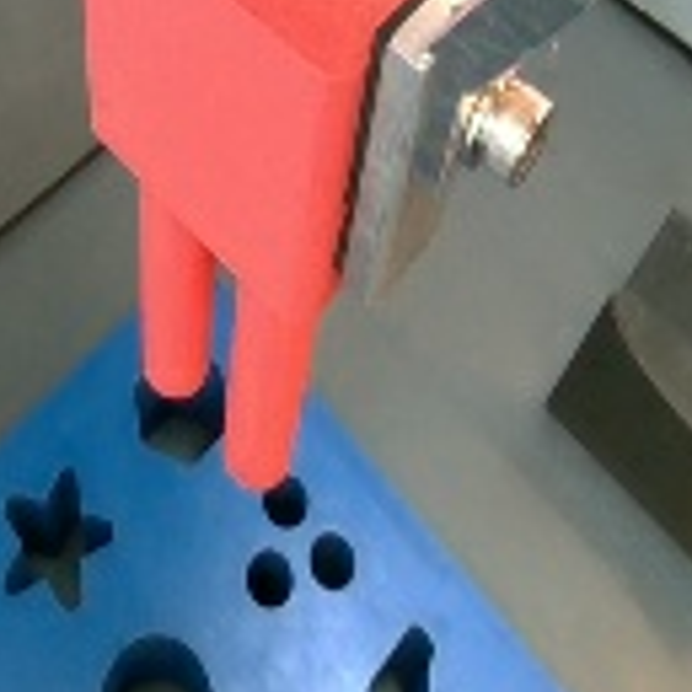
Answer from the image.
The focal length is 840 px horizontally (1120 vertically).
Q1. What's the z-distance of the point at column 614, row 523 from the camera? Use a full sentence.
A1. The distance between the camera and the point at column 614, row 523 comes out to 0.442 m.

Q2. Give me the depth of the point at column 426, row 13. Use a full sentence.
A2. The range from the camera to the point at column 426, row 13 is 0.110 m.

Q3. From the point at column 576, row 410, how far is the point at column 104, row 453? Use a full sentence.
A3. A string stretched from the point at column 576, row 410 to the point at column 104, row 453 would measure 0.236 m.

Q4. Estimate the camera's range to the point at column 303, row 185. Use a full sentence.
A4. Seen from the camera, the point at column 303, row 185 lies at a depth of 0.121 m.

